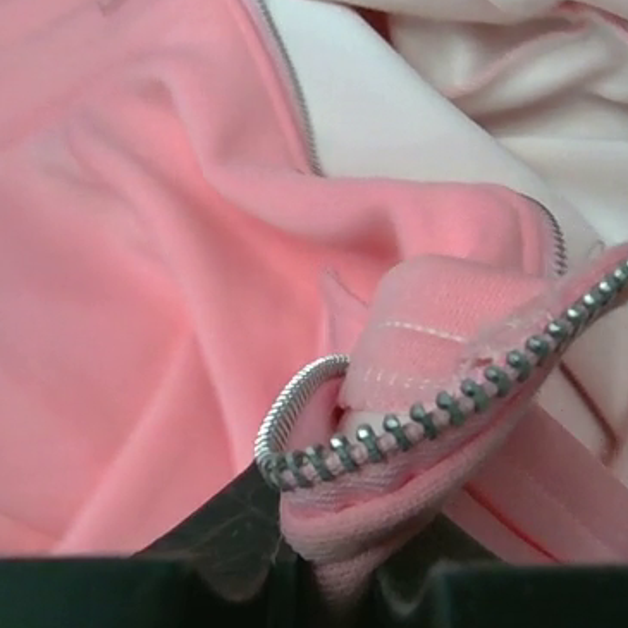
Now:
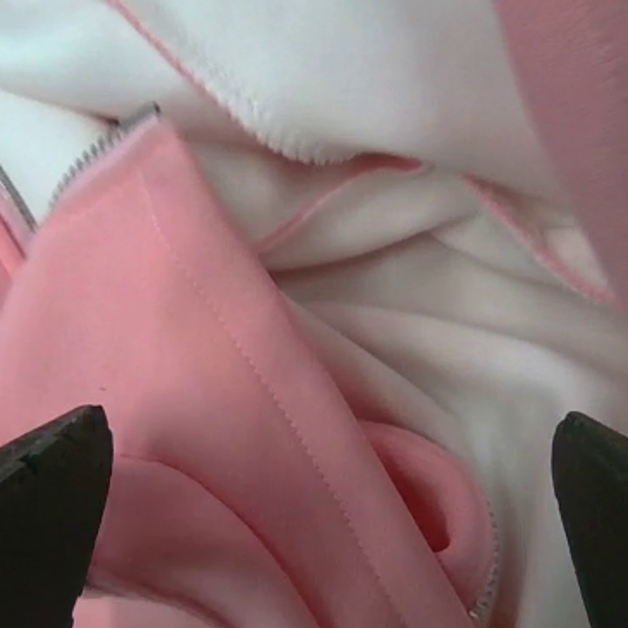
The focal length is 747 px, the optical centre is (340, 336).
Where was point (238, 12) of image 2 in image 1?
out of view
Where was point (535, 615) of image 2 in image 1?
out of view
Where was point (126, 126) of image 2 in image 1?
[387, 4]
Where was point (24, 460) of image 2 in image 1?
on the gripper
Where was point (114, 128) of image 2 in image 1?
[374, 13]
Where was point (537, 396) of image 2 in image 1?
out of view
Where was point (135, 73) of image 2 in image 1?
out of view
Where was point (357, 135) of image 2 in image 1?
out of view
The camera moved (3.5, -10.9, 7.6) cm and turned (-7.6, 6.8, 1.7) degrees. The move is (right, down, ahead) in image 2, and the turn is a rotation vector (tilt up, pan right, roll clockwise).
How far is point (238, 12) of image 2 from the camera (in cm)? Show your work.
Same point in image 1: out of view, so can't triangulate
Depth by eye ≈ 17.2 cm
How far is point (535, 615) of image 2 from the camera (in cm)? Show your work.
Same point in image 1: out of view, so can't triangulate
Depth by eye ≈ 18.6 cm
